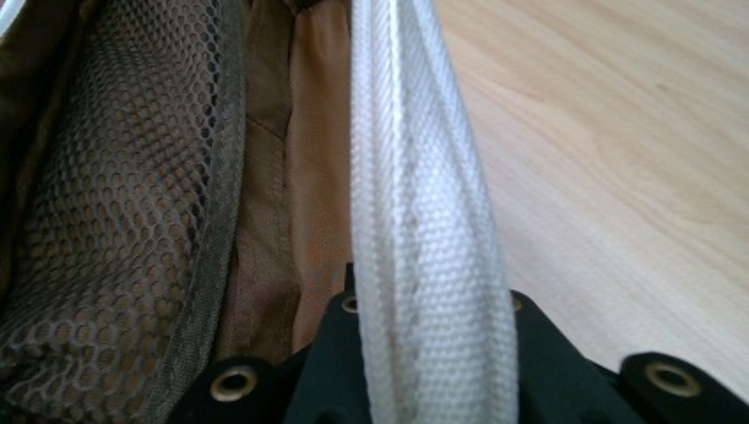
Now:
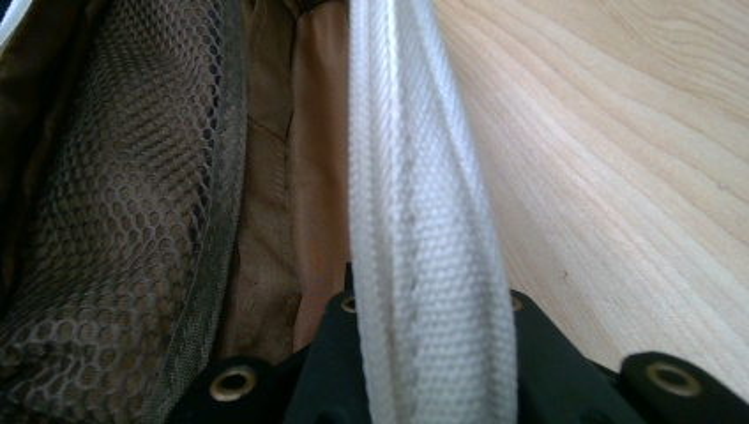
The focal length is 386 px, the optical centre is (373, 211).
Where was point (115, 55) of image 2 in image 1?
moved
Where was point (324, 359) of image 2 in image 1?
on the gripper
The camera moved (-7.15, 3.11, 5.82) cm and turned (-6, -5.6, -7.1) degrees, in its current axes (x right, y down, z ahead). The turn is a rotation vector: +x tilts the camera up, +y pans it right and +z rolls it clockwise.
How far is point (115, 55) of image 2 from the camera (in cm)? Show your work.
Match in image 1: it moved, so can't triangulate
Estimated depth ≈ 10.5 cm
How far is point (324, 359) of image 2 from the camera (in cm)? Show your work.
Match in image 1: it moves with the camera, so can't triangulate
Estimated depth ≈ 5.8 cm
